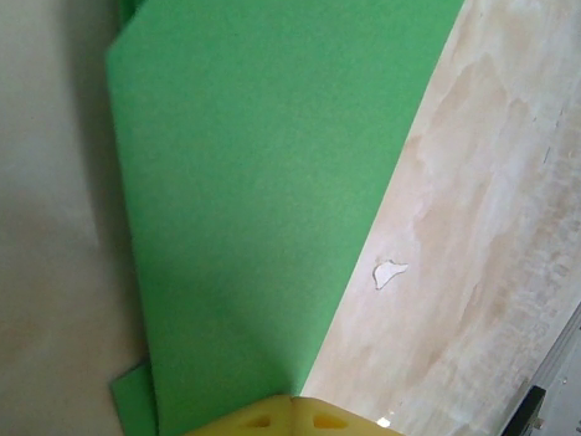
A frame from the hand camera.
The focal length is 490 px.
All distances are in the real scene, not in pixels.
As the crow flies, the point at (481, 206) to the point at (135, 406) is 0.117 m.
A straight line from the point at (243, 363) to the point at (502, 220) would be 0.127 m long.
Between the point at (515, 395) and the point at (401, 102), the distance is 0.338 m.
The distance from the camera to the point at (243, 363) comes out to 0.074 m.
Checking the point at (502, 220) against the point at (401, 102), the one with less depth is the point at (401, 102).
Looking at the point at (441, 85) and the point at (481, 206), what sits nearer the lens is the point at (441, 85).
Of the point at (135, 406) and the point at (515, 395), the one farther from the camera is the point at (515, 395).
